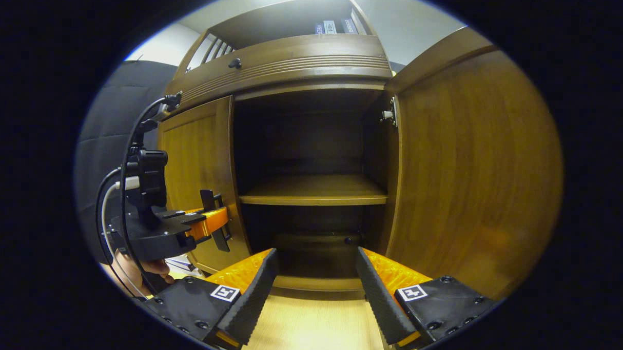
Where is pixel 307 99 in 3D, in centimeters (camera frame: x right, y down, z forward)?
(-0.9, -15.9, 27.5)

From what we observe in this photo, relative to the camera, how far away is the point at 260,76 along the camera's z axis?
207 mm

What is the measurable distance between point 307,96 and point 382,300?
12.06 inches

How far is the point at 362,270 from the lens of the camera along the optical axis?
107mm

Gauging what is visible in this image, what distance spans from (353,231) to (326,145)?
13.08 inches

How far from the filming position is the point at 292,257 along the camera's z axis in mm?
384

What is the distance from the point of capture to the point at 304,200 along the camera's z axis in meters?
0.248

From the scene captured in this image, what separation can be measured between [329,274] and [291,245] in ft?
0.574

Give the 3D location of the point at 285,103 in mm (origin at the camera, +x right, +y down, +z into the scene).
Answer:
(-53, -165, 301)

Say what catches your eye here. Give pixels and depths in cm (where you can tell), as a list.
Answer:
- bare wooden shelf (312, 191): 29.1 cm
- small dark knob (235, 62)

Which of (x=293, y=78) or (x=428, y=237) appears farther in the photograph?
(x=293, y=78)

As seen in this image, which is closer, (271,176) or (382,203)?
(382,203)

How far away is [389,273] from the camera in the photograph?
83mm

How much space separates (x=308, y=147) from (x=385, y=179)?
0.285m

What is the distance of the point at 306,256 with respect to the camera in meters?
0.388

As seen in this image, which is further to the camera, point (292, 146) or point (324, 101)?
point (292, 146)

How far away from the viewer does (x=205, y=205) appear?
0.708 ft

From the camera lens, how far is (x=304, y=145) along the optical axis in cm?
48.9
